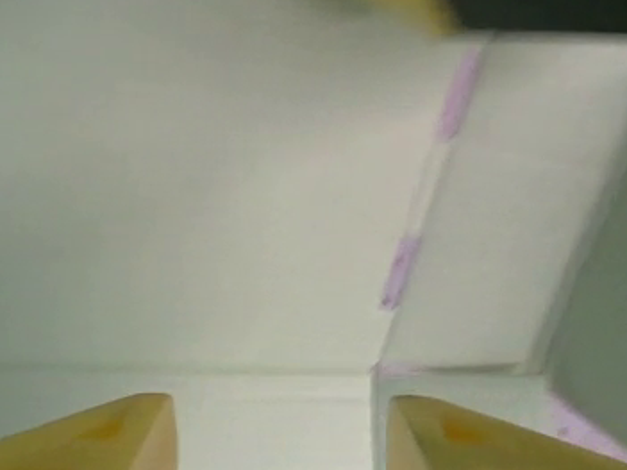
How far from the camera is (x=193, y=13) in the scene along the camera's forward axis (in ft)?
0.44

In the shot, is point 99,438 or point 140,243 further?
point 140,243

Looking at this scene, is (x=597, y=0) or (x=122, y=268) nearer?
(x=597, y=0)

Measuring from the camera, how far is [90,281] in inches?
5.88

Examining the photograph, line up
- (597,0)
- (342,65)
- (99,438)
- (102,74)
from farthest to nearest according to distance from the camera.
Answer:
(342,65) > (102,74) > (597,0) > (99,438)

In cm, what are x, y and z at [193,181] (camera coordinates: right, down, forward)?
(-2.6, -1.2, 14.9)

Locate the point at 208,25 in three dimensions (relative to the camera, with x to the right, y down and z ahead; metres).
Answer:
(-0.021, -0.042, 0.136)

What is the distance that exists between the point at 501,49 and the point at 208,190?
0.08 metres

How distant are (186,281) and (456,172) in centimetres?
7.3

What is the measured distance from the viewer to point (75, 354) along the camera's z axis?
155 mm

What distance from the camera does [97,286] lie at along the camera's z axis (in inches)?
5.92

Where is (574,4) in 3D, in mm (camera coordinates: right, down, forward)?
(38, -33, 101)

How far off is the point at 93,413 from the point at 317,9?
9.5 cm

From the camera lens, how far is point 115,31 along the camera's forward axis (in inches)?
5.09

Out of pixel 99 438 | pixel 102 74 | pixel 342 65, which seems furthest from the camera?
pixel 342 65

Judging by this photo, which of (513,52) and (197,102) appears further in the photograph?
(513,52)

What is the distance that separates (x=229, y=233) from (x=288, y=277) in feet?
0.07

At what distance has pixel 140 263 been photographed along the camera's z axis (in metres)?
0.15

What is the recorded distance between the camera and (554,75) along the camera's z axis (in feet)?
0.58

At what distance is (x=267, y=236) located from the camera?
163 millimetres

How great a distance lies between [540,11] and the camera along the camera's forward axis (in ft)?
0.34

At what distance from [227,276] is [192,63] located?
0.05 meters
